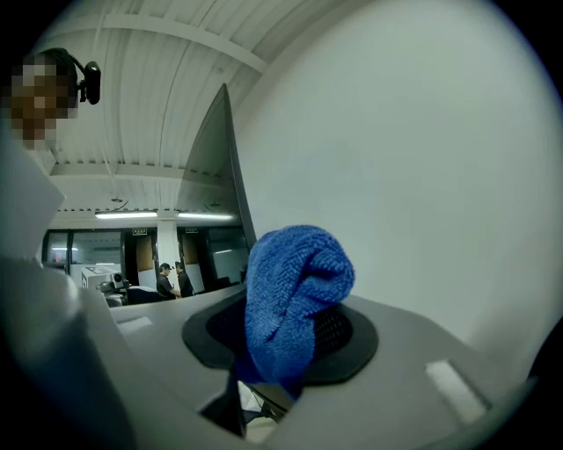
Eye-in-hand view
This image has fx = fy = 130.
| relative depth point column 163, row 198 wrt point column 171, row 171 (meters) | 0.6 |
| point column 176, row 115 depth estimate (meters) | 1.0 |
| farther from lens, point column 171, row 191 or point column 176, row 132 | point column 171, row 191 |
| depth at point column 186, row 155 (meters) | 1.6 |
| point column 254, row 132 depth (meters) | 0.9 |
